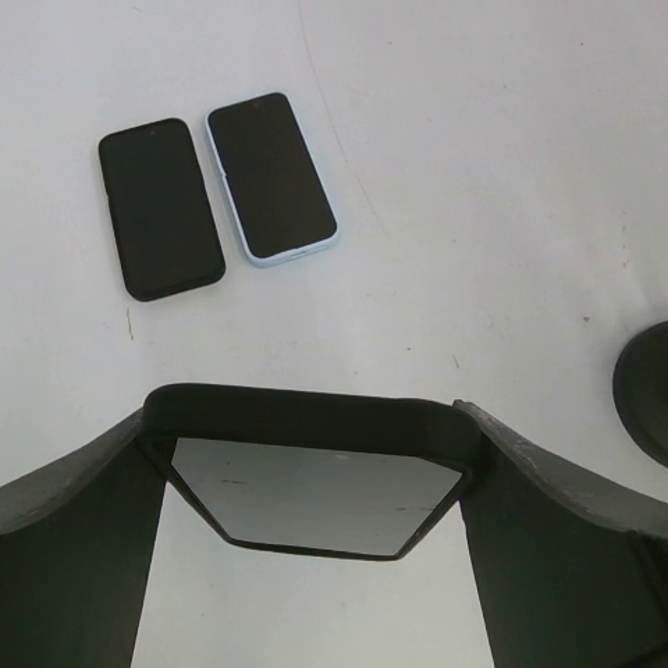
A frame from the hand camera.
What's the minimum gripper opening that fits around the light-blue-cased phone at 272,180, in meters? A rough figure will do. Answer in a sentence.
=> The real-world width of the light-blue-cased phone at 272,180 is close to 0.07 m.
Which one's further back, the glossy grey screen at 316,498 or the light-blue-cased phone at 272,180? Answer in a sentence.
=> Of the two, the glossy grey screen at 316,498 and the light-blue-cased phone at 272,180, the farther is the light-blue-cased phone.
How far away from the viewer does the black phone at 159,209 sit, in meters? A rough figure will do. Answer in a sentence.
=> The distance from the camera to the black phone at 159,209 is 0.42 m.
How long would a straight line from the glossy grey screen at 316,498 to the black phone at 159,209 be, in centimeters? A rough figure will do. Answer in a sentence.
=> The straight-line distance between the glossy grey screen at 316,498 and the black phone at 159,209 is 33 cm.
